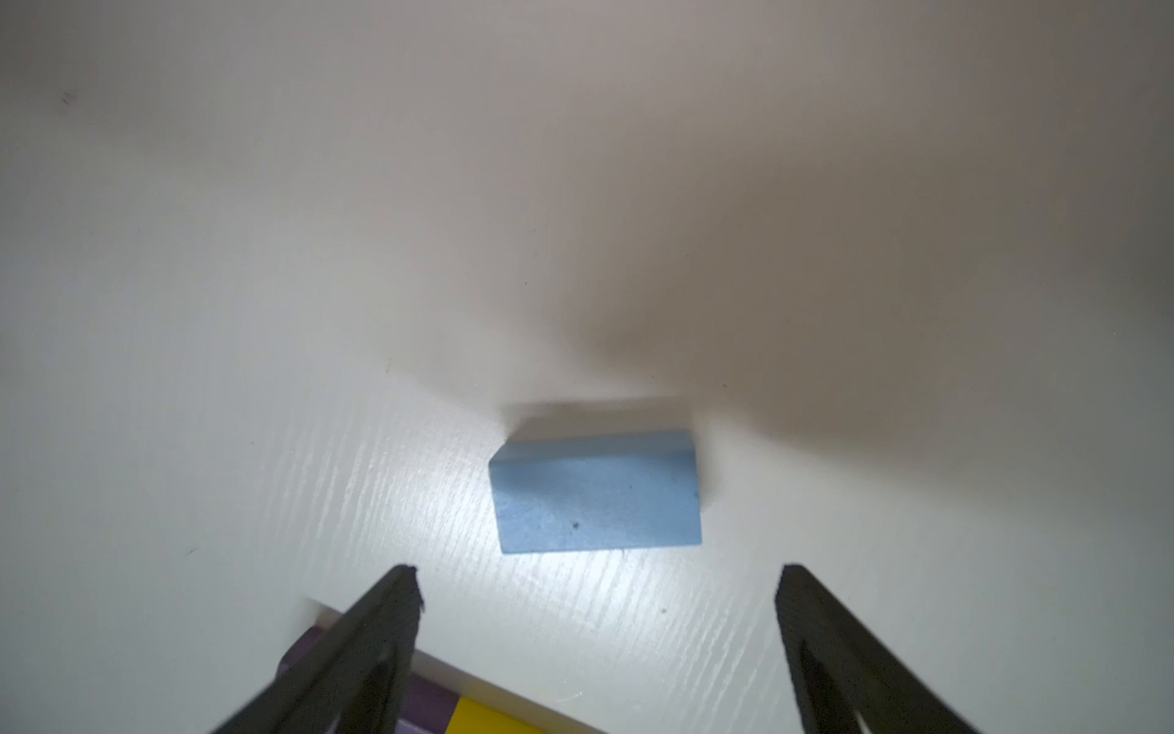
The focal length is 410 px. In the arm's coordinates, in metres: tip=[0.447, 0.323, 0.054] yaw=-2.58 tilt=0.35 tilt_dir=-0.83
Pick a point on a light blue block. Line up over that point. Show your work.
Light blue block: pixel (598, 496)
Going straight down, the gripper lands at: (599, 533)
Gap right in the picture ≈ 0.000 m
Gap up in the picture ≈ 0.011 m
Picture right, in the arm's axes = (cos(yaw), sin(yaw)) = (cos(-2.58), sin(-2.58)) = (-0.846, -0.533)
Picture up, in the arm's axes = (-sin(yaw), cos(yaw)) = (0.533, -0.846)
Move = gap right × picture right + gap up × picture up = 0.000 × (-0.846, -0.533) + 0.011 × (0.533, -0.846) = (0.006, -0.009) m
New position = tip + move = (0.447, 0.323) + (0.006, -0.009) = (0.453, 0.314) m
Length of the move = √(0.006² + (-0.009)²) = 0.011 m
Lined up before moving (within 0.02 m)? 0.011 < 0.02, so yes
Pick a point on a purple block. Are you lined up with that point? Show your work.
Purple block: pixel (435, 704)
Going straight down, the gripper lands at: (599, 533)
Gap right in the picture ≈ -0.058 m
Gap up in the picture ≈ -0.068 m
Picture right, in the arm's axes = (cos(yaw), sin(yaw)) = (cos(-2.58), sin(-2.58)) = (-0.846, -0.533)
Picture up, in the arm's axes = (-sin(yaw), cos(yaw)) = (0.533, -0.846)
Move = gap right × picture right + gap up × picture up = -0.058 × (-0.846, -0.533) + (-0.068) × (0.533, -0.846) = (0.013, 0.088) m
New position = tip + move = (0.447, 0.323) + (0.013, 0.088) = (0.460, 0.411) m
Length of the move = √(0.013² + 0.088²) = 0.089 m
Lined up (within 0.02 m)? 0.089 ≥ 0.02, so no
